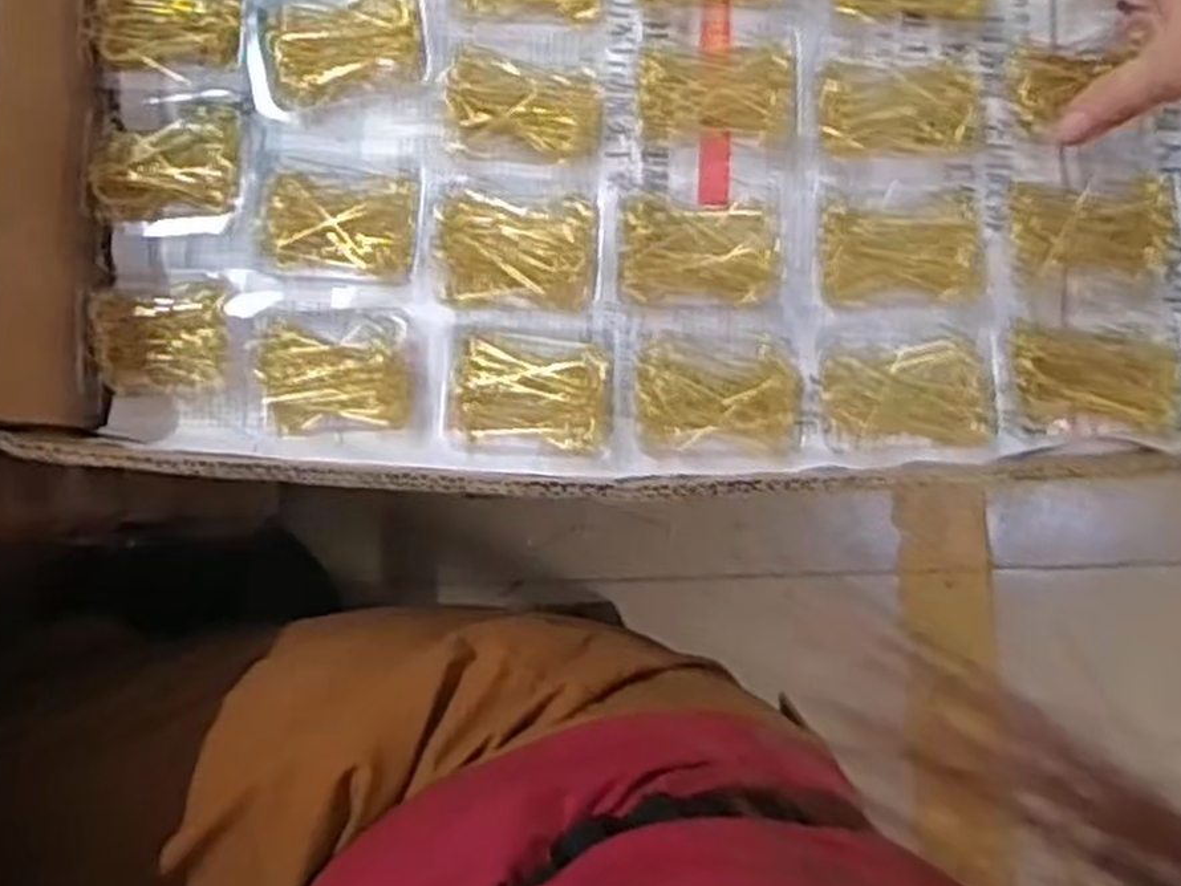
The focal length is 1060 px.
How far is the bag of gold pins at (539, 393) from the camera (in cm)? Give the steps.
Edges: (447, 393), (610, 393)
Actual size ≈ 7.3 cm
Size in pixels = 610 − 447 = 163 px
Depth = focal length × actual size ÷ size in pixels = 1060 × 7.3 ÷ 163 = 47.5 cm
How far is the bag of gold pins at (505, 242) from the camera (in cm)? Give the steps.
Edges: (434, 249), (596, 249)
Actual size ≈ 7.4 cm
Size in pixels = 596 − 434 = 162 px
Depth = focal length × actual size ÷ size in pixels = 1060 × 7.4 ÷ 162 = 48.4 cm
